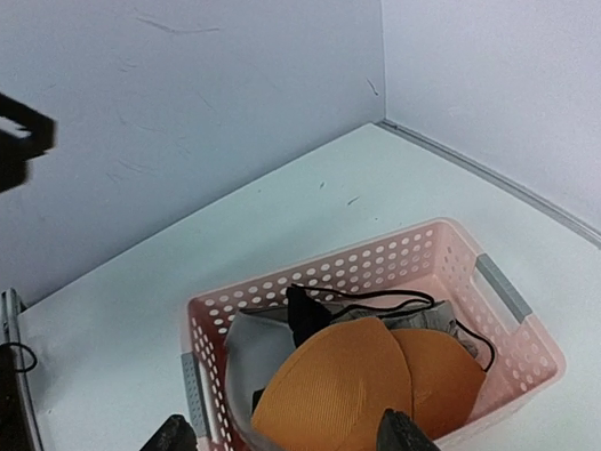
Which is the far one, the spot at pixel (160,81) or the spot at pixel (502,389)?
the spot at pixel (160,81)
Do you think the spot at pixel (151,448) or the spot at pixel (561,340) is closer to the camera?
the spot at pixel (151,448)
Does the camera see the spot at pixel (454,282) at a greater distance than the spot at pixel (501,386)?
yes
